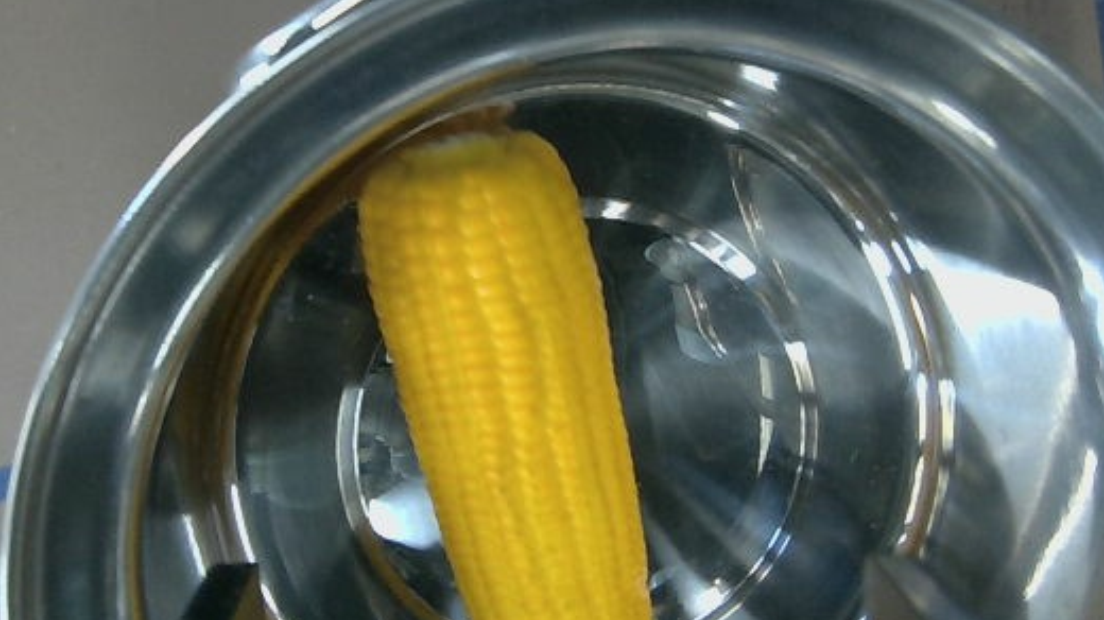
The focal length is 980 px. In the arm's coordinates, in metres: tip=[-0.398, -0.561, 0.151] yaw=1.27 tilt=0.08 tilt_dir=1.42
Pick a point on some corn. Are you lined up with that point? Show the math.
Corn: pixel (485, 287)
Going straight down, the gripper lands at: (514, 464)
Error right in the picture ≈ -0.006 m
Error up in the picture ≈ 0.041 m
Picture right, in the arm's axes = (cos(yaw), sin(yaw)) = (cos(1.27), sin(1.27)) = (0.296, 0.955)
Picture up, in the arm's axes = (-sin(yaw), cos(yaw)) = (-0.955, 0.296)
Move = error right · picture right + error up · picture up = -0.006 · (0.296, 0.955) + 0.041 · (-0.955, 0.296) = (-0.041, 0.006) m
New position = tip + move = (-0.398, -0.561) + (-0.041, 0.006) = (-0.439, -0.555) m
Length of the move = √((-0.041)² + 0.006²) = 0.041 m
Lined up (within 0.02 m)? 0.041 ≥ 0.02, so no
